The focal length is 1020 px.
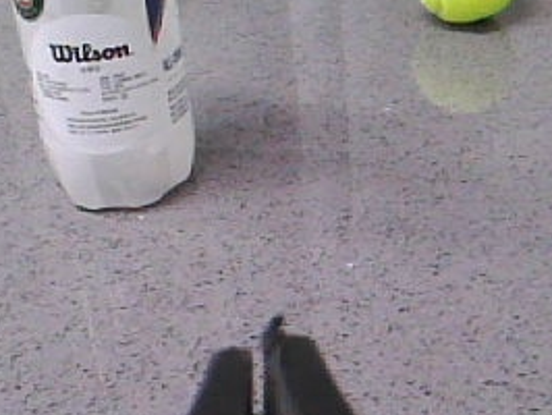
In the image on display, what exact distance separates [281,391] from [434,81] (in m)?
0.501

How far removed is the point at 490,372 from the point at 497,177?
0.452 ft

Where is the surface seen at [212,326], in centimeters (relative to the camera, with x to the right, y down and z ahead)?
(-2.6, 4.8, 41.4)

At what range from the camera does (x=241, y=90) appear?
595 millimetres

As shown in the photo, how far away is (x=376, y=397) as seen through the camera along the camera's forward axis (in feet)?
1.230

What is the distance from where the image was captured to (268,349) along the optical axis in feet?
0.377

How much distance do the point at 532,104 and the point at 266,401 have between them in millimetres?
478

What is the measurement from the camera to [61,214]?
492 millimetres

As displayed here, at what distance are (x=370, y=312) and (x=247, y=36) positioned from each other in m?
0.294

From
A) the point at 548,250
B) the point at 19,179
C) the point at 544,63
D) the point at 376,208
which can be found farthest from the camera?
the point at 544,63

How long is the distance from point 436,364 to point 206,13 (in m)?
0.383

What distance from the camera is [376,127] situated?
54.5cm

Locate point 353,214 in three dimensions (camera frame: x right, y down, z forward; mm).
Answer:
(36, 3, 475)

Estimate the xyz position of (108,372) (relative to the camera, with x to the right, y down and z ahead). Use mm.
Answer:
(-64, 63, 395)

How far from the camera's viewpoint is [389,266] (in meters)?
0.440

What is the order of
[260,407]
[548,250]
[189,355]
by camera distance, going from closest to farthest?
1. [260,407]
2. [189,355]
3. [548,250]

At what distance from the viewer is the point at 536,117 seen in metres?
0.542

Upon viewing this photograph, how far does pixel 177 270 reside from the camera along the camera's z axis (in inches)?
17.59

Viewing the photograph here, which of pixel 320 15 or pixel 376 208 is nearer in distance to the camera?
pixel 376 208

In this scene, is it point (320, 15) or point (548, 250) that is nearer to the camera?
point (548, 250)

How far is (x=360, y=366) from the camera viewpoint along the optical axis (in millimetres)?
389

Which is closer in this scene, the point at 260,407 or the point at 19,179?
the point at 260,407

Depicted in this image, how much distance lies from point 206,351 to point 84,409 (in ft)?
0.170
